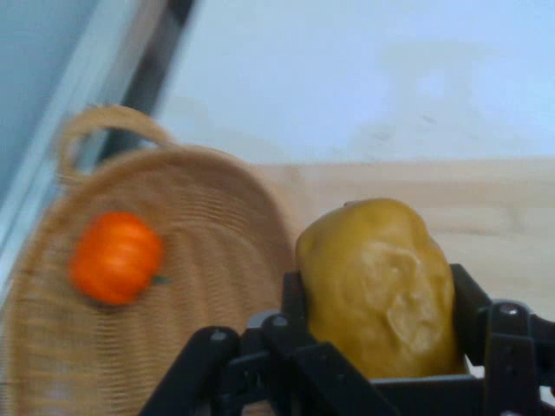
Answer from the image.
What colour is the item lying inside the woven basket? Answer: Orange-red.
Determine whether the yellow-brown potato at pixel (x=379, y=290) is positioned at a distance of less than 3.6 inches from the camera. Answer: no
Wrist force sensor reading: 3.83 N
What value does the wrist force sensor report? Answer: 3.83 N.
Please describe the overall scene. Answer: A black gripper holds a rounded, lumpy item above a pale surface. To the left is a woven basket with a looped handle, containing a small rounded item. The background is blurred.
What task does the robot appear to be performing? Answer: The gripper appears to be moving an object it holds near a wicker basket.
